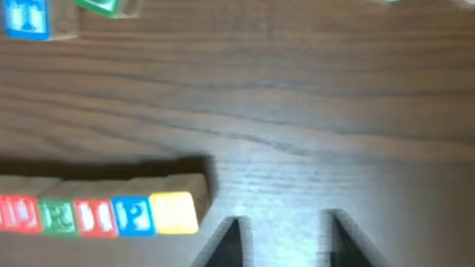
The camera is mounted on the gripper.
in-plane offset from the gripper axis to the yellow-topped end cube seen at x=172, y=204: Left by 7.0 cm and down by 9.4 cm.
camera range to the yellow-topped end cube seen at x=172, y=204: 25.2 cm.
